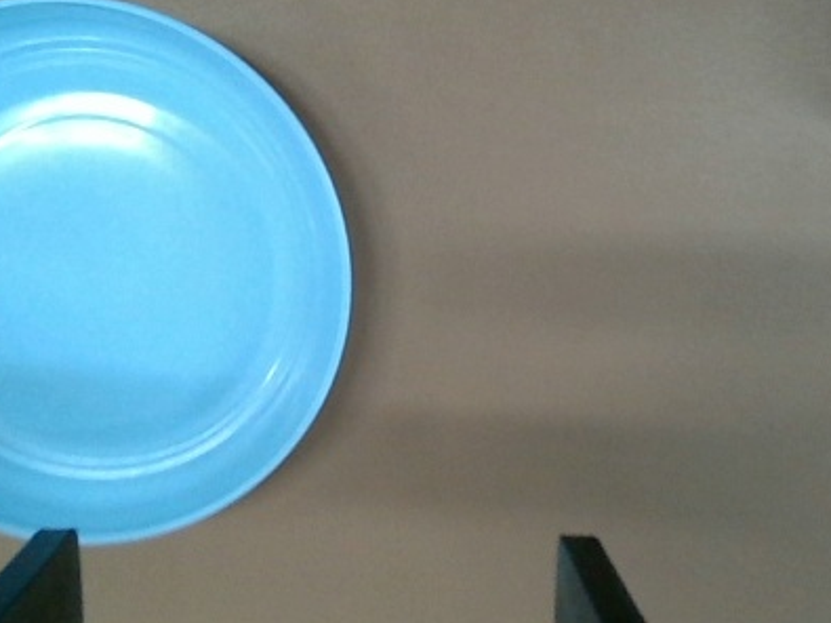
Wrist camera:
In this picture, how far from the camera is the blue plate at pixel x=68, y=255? approximately 304 mm
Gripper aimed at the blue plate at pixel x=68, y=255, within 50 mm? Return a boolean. false
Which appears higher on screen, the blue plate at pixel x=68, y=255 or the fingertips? the blue plate at pixel x=68, y=255
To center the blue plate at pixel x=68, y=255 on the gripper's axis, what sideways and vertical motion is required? 104 mm to the left and 44 mm up
